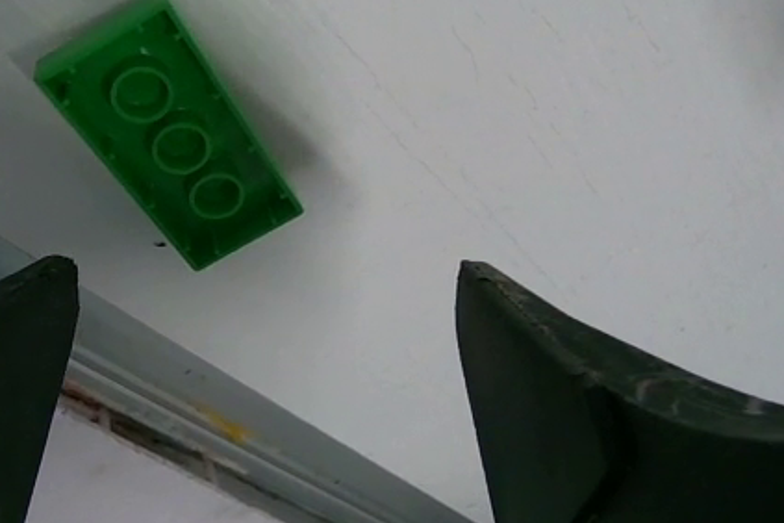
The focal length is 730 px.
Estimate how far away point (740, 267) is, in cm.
25.9
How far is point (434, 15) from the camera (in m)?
0.172
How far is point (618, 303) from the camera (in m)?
0.253
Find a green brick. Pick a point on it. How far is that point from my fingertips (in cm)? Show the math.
Where the fingertips would meet: at (261, 274), depth ≈ 14.9 cm
Green brick: at (136, 84), depth ≈ 15.4 cm
Ahead = object depth − fingertip depth = 15.4 − 14.9 = 0.5 cm
Right of the fingertips ≈ -2.7 cm
Down from the fingertips ≈ -4.0 cm
Distance = √(ahead² + right² + down²) = √(0.5² + (-2.7)² + (-4.0)²) = 4.9 cm
